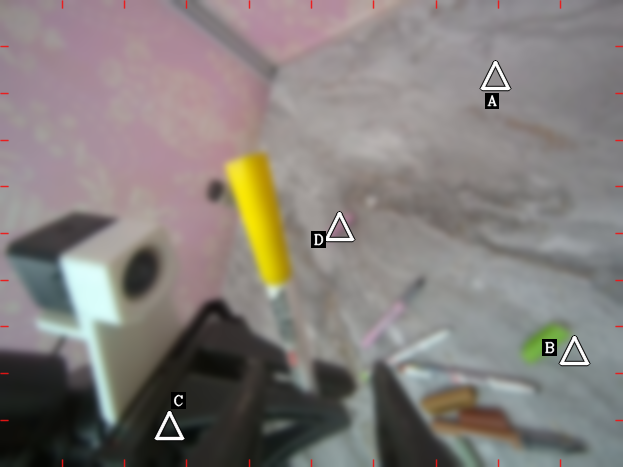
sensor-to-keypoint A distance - 0.308 metres
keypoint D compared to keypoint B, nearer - Keypoint B
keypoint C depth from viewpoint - 0.113 metres
